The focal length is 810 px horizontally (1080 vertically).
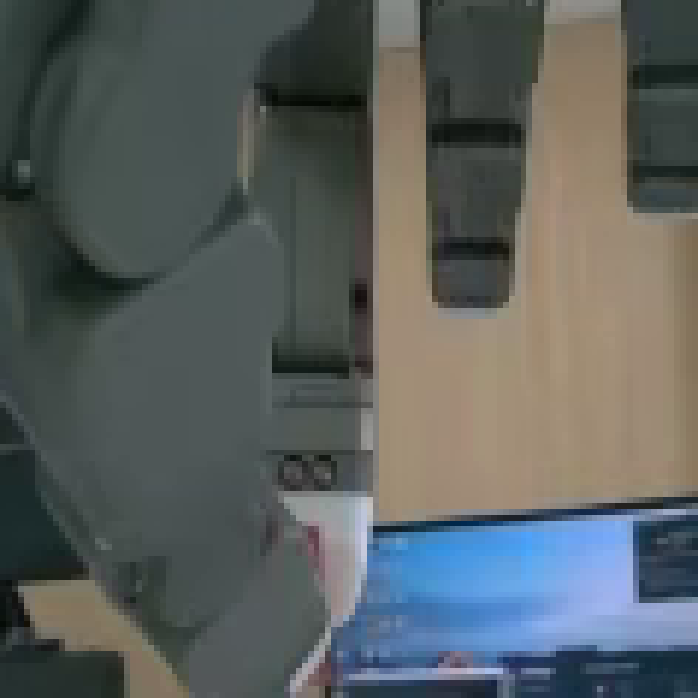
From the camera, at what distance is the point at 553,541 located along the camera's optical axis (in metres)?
0.99

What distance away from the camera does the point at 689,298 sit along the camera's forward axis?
8.923 ft

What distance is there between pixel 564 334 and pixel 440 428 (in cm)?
50.2

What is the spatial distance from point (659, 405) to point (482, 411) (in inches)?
23.87

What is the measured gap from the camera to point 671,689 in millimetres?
885

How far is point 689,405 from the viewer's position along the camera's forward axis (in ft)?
8.67

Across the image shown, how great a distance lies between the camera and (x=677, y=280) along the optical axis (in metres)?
2.74

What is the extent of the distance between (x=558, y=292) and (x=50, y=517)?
2.02 metres

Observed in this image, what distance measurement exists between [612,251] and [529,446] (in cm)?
60.3

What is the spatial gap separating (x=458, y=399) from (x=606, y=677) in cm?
193.3

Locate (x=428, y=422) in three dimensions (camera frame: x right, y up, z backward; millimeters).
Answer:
(284, -198, -2848)

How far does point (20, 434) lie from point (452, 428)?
176.0 cm

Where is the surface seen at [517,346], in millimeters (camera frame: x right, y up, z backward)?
(595, 7, -2832)

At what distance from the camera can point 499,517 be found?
1032 mm

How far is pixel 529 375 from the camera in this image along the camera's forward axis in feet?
9.18

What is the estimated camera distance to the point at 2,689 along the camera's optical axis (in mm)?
1110

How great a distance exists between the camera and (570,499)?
2.67m

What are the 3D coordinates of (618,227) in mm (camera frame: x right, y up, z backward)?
(953, 324, -2832)
